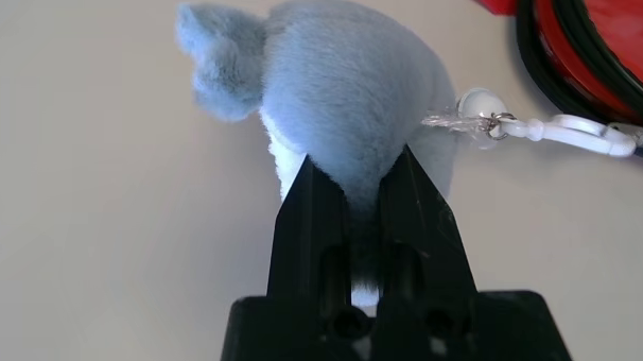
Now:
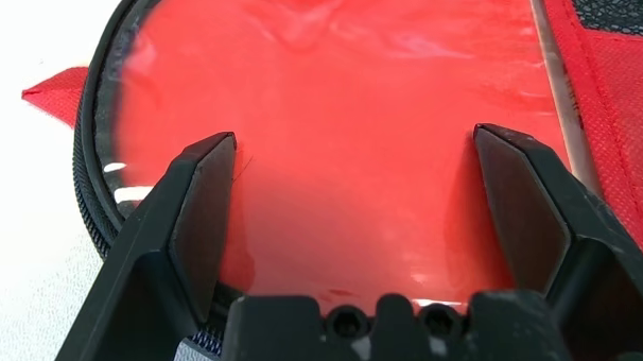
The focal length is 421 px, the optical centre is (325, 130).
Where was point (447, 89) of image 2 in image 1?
out of view
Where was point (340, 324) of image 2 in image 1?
on the gripper
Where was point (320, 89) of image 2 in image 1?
out of view
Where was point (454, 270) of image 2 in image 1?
out of view
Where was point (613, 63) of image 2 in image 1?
out of view
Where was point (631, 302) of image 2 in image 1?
on the gripper
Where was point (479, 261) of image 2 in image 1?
out of view
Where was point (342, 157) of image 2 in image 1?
out of view
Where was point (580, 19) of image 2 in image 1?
out of view
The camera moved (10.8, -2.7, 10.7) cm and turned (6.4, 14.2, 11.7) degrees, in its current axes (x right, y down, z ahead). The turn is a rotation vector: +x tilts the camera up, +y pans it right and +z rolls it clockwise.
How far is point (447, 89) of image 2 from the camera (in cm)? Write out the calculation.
Same point in image 1: out of view, so can't triangulate
Depth by eye ≈ 13.7 cm
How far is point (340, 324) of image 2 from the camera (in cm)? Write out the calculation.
Same point in image 1: it moves with the camera, so can't triangulate
Depth by eye ≈ 6.2 cm
